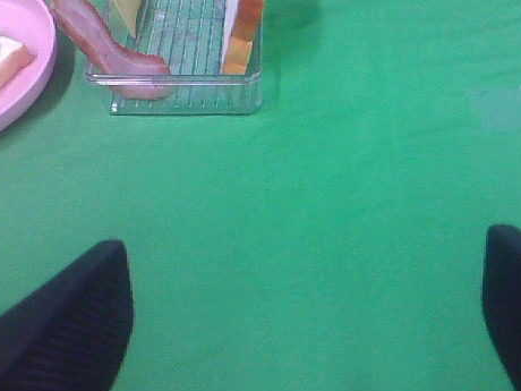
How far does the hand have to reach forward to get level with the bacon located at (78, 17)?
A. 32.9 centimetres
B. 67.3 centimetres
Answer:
A
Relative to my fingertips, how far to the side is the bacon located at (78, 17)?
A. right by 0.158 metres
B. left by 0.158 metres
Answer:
B
